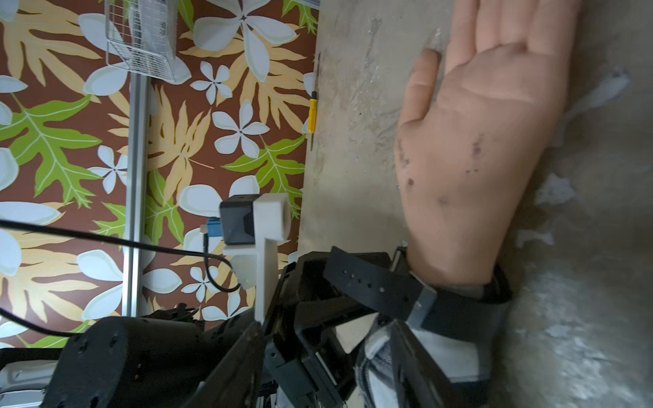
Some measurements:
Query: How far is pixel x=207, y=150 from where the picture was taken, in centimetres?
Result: That's 61.6 centimetres.
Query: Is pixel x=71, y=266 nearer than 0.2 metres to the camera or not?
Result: no
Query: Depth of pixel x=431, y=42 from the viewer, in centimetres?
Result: I'd estimate 19.4 centimetres.
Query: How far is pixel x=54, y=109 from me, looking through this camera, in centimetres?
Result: Its depth is about 51.1 centimetres.
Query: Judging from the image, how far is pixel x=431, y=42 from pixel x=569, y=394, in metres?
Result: Close to 0.226 metres.
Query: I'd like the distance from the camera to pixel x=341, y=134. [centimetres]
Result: Close to 38.3 centimetres.
